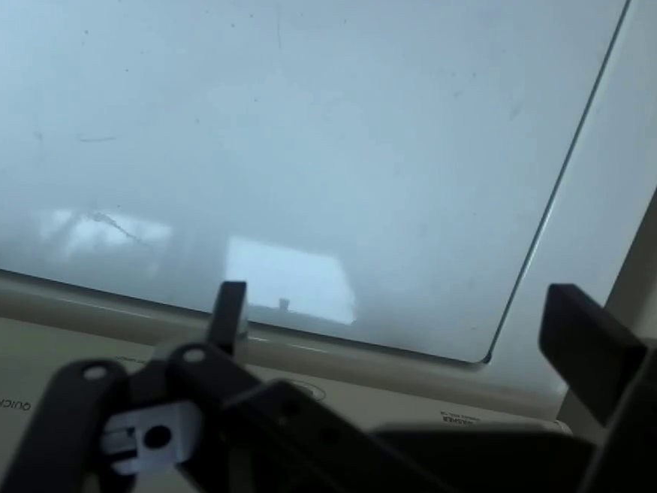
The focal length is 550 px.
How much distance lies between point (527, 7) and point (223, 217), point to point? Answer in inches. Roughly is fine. Straight line: 11 inches.
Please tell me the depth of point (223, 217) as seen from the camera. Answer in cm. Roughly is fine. It's 43 centimetres away.
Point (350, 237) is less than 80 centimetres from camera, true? yes
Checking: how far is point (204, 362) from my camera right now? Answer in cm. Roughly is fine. 11 centimetres from the camera.
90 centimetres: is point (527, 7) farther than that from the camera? no
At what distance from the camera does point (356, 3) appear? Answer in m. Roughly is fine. 0.39 metres.
